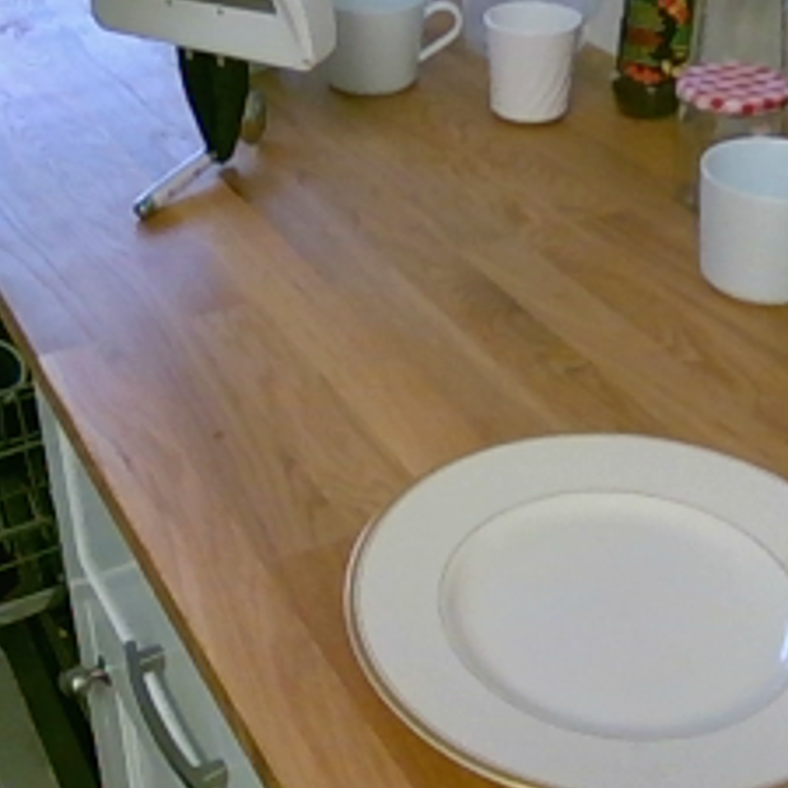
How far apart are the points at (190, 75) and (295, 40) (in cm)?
11.7
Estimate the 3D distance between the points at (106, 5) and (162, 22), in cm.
5.3
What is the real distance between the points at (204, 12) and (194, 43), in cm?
3.1
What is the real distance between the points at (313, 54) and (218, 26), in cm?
8.1
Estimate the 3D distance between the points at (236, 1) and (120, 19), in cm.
11.3
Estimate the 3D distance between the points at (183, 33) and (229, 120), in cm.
7.5
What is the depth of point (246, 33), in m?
0.978
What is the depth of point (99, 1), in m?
1.031
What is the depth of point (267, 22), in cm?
96.4
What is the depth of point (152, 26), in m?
1.019
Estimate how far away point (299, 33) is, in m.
0.951
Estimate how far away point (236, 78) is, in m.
1.017
